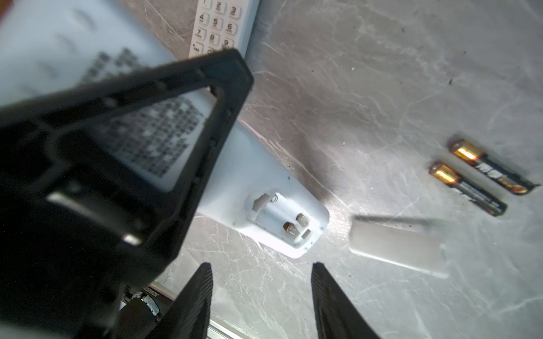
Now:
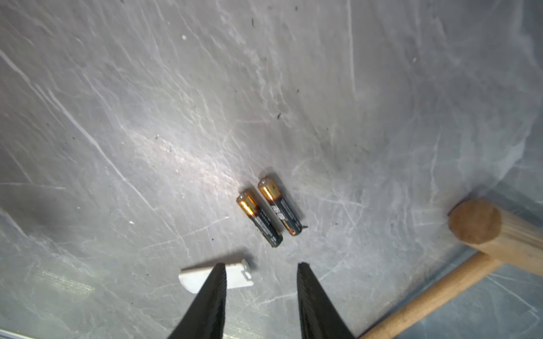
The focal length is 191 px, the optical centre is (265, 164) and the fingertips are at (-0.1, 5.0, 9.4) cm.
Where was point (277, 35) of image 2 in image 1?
[428, 25]
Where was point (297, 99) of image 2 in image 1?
[467, 59]
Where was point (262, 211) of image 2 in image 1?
[466, 177]
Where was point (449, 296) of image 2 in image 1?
out of view
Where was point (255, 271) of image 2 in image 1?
[477, 261]
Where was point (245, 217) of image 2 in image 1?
[444, 190]
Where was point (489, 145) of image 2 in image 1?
out of view
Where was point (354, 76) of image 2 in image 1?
out of view
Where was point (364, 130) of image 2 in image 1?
out of view
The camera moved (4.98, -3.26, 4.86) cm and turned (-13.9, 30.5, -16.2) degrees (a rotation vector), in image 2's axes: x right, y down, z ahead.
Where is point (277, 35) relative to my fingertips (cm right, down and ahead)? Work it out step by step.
Same point in image 1: (428, 25)
Lens distortion: small
With the camera's turn undone = (428, 25) rotated by (13.9, -30.5, 16.2) degrees = (343, 33)
Shift in x = 343 − 277 = 66 px
Pixels from centre = 343 − 265 = 78 px
Depth = (focal length × move right − pixels from centre × move ahead) ÷ shift = (191 × 4.98 − 78 × 4.86) ÷ 66 = (951.18 − 379.08) ÷ 66 = 572.1 ÷ 66 = 8.7 cm
Right of the camera ≈ 0.6 cm
Down from the camera ≈ -5.5 cm
Offset = (right, down, depth) − fingertips = (0.6, -5.5, 8.7) − (-0.1, 5.0, 9.4) = (0.7, -10.5, -0.7) cm
Between the fingers? no
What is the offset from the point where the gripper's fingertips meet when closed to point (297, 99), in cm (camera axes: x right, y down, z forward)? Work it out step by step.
Same point in image 1: (467, 59)
Lens distortion: small
With the camera's turn undone = (467, 59) rotated by (13.9, -30.5, 16.2) degrees = (351, 77)
Shift in x = 351 − 297 = 54 px
Pixels from centre = 351 − 265 = 86 px
Depth = (focal length × move right − pixels from centre × move ahead) ÷ shift = (191 × 4.98 − 86 × 4.86) ÷ 54 = (951.18 − 417.96) ÷ 54 = 533.22 ÷ 54 = 9.9 cm
Right of the camera ≈ 1.7 cm
Down from the camera ≈ -3.2 cm
Offset = (right, down, depth) − fingertips = (1.7, -3.2, 9.9) − (-0.1, 5.0, 9.4) = (1.8, -8.2, 0.5) cm
Between the fingers? no
